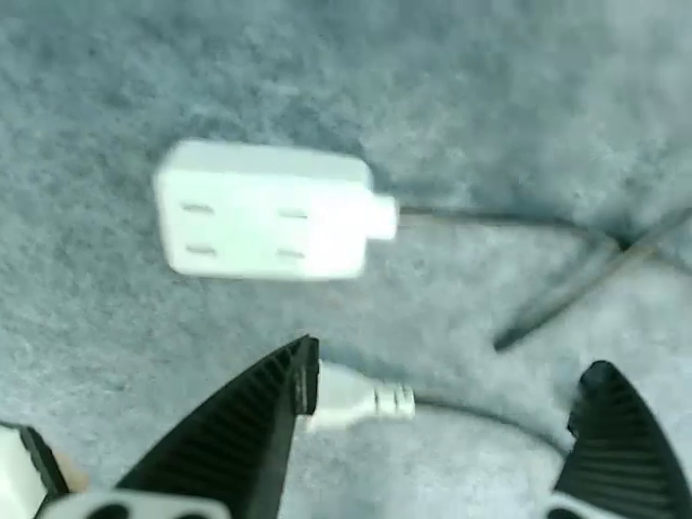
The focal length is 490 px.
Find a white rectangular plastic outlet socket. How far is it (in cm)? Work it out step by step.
Position in the image: (265, 211)
Edges: (156, 206), (398, 218)
Span in the image = sqrt((398 - 156)^2 + (218 - 206)^2) = 242 px
Physical span ≈ 6.0 cm
Distance = focal length * physical span / span in the image = 490 * 6.0 / 242 = 12.1 cm
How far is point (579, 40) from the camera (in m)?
0.11
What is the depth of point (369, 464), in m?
0.21
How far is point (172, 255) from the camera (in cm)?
12.0
